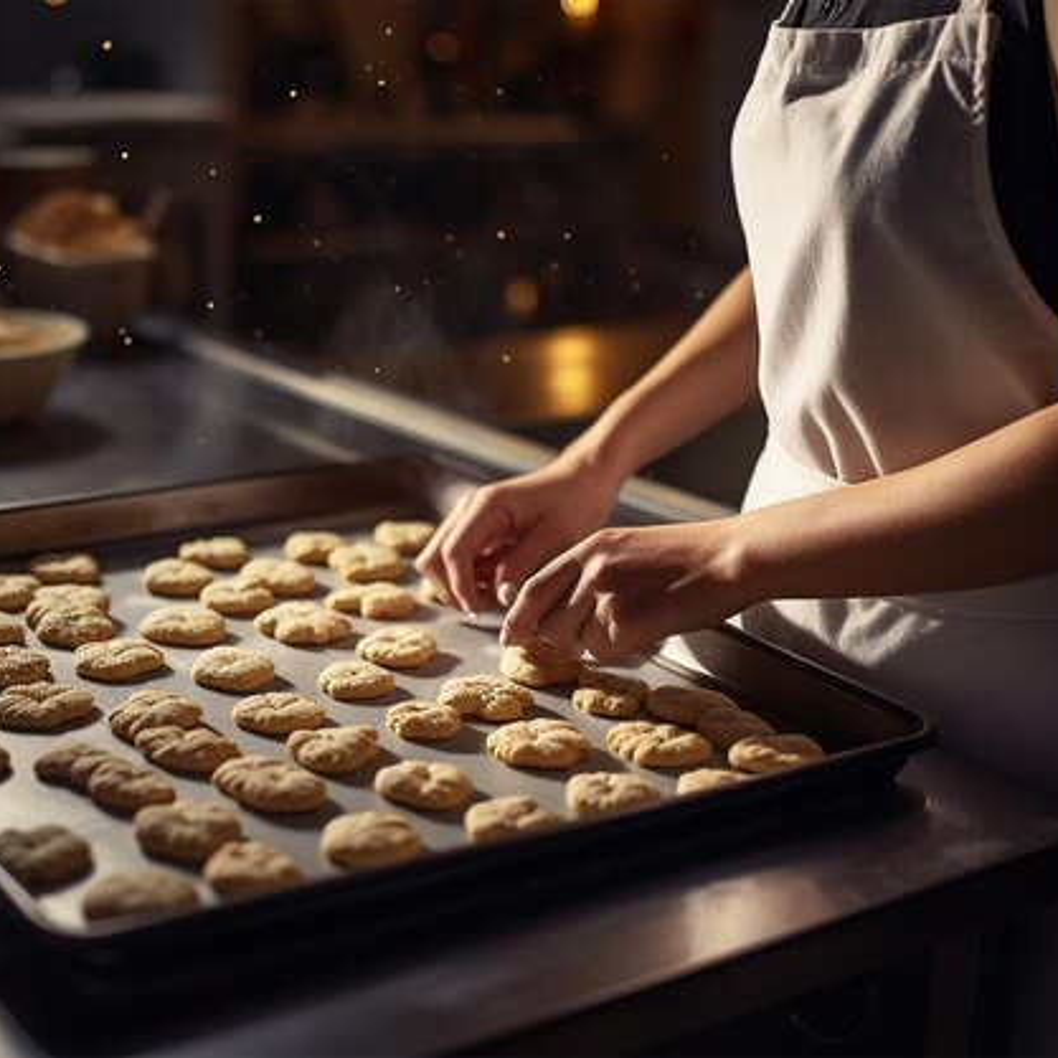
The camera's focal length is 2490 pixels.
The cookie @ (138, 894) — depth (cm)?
About 106.2 cm

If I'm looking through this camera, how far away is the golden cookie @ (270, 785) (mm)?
About 1172 mm

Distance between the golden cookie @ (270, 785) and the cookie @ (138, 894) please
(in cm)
About 12.5 cm

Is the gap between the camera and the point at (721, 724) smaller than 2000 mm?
Yep

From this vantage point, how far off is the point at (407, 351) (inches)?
About 86.5 in

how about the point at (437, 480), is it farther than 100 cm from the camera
Yep

